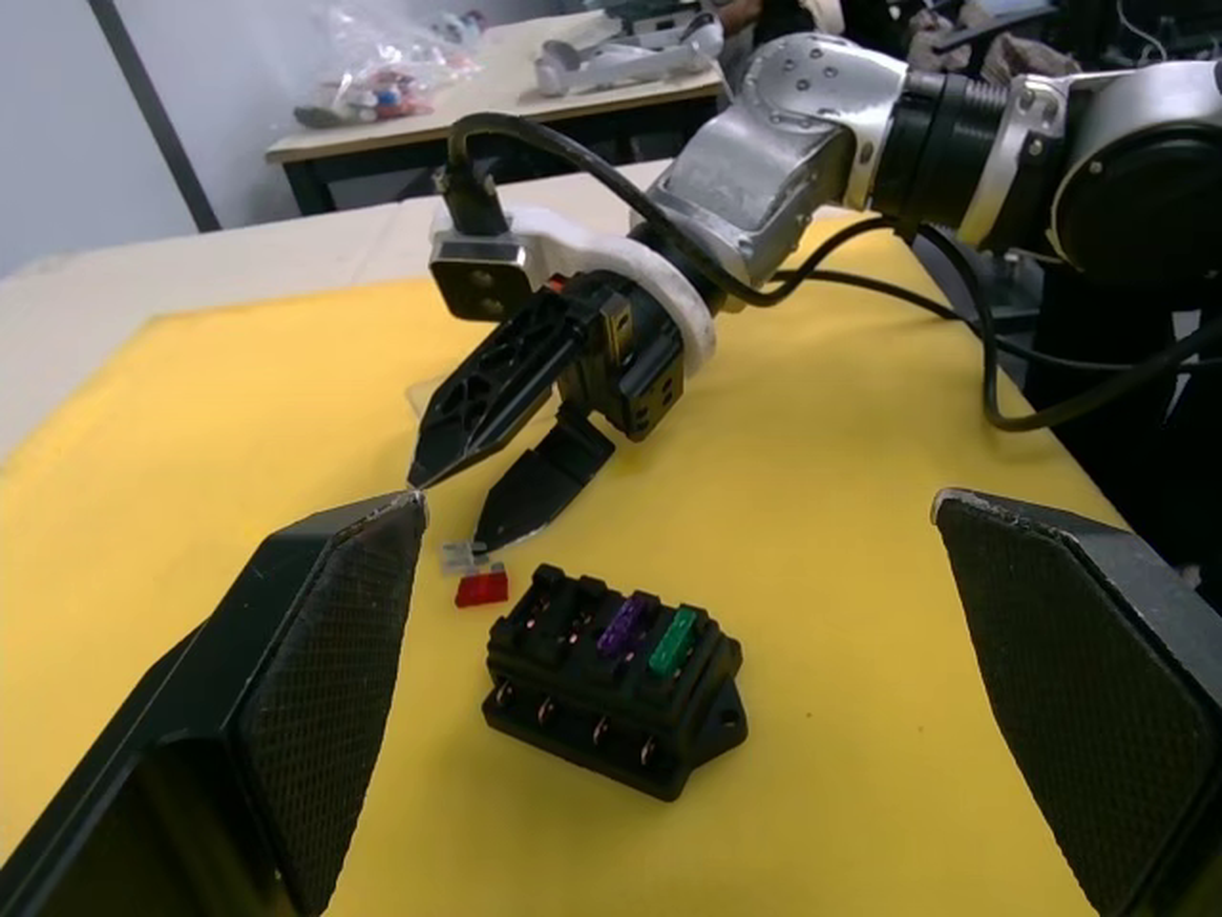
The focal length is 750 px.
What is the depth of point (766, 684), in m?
0.220
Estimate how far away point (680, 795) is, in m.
0.198
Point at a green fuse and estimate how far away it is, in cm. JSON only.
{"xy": [669, 654], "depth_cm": 19.4}
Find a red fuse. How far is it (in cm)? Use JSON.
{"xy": [485, 587], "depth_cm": 26.3}
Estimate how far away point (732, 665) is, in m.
0.215
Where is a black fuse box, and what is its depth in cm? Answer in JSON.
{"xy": [613, 682], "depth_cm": 19.6}
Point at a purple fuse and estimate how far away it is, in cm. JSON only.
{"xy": [613, 640], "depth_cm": 19.9}
